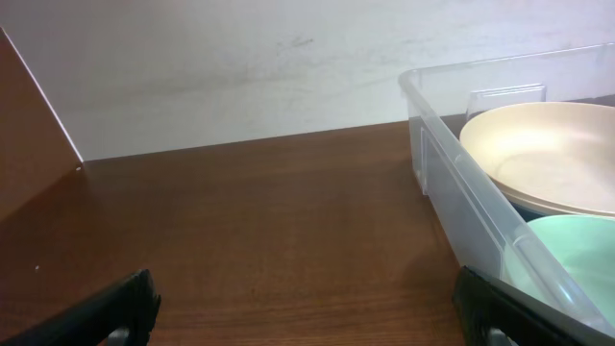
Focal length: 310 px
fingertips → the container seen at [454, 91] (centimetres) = 39.3
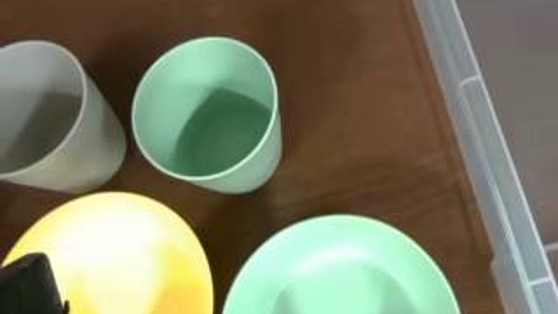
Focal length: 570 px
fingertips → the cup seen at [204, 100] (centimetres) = 27.0
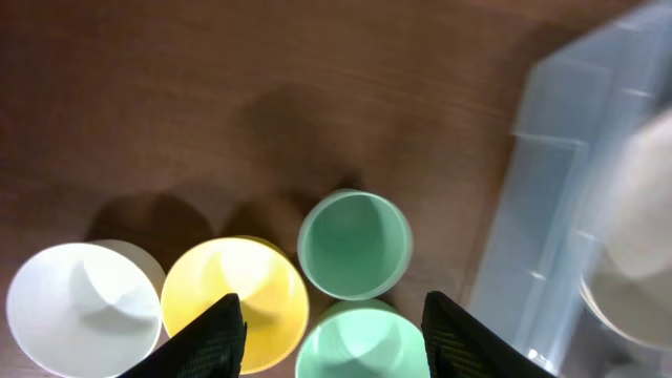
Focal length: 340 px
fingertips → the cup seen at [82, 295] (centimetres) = 32.9
